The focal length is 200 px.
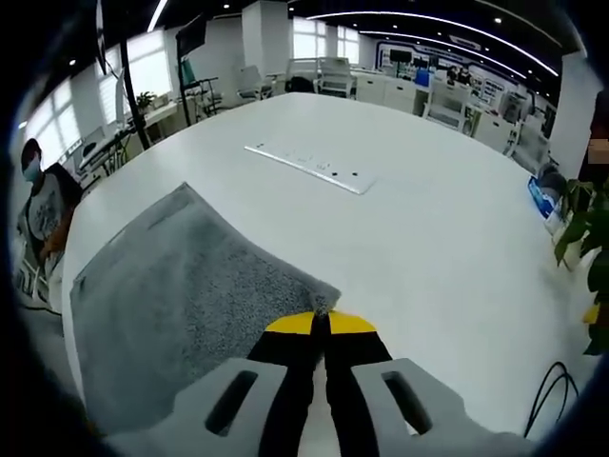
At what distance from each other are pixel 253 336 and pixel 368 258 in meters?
0.14

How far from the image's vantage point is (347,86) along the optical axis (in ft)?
7.21

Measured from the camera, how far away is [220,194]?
297 millimetres

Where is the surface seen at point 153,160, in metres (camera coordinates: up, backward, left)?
(0.189, -0.442, 0.488)

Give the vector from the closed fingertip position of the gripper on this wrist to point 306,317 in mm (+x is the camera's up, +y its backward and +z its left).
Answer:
(3, 24, 16)

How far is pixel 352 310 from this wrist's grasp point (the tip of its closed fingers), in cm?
5.5

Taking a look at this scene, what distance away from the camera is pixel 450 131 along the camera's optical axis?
56.0 centimetres

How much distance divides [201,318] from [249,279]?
6.2cm

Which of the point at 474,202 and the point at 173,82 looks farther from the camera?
the point at 173,82

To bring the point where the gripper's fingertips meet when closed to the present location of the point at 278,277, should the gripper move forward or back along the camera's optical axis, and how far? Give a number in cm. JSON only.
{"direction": "forward", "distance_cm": 5.3}

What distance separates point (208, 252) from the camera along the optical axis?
0.20 meters

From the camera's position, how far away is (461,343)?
0.431ft

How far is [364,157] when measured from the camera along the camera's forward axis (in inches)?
14.63

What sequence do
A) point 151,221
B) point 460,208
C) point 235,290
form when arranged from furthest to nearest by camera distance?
1. point 460,208
2. point 151,221
3. point 235,290

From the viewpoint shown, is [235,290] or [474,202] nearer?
[235,290]

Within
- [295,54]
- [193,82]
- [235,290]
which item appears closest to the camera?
[235,290]

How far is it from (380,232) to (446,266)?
0.09m

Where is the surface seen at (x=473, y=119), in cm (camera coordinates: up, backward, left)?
(122.9, -158.8, -187.8)

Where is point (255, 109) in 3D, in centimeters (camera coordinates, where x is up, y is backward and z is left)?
(46.7, -70.5, 24.3)

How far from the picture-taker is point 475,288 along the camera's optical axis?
0.557ft

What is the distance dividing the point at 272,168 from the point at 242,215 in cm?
12.4

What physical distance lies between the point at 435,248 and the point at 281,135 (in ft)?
1.37

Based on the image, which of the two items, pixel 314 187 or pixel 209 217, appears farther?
pixel 314 187

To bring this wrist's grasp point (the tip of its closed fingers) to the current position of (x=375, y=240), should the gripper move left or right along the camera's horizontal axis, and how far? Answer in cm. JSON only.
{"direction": "right", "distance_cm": 5.9}

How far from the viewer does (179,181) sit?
0.34 m

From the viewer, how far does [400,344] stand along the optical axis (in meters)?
0.14

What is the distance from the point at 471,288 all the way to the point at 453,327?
0.06 m
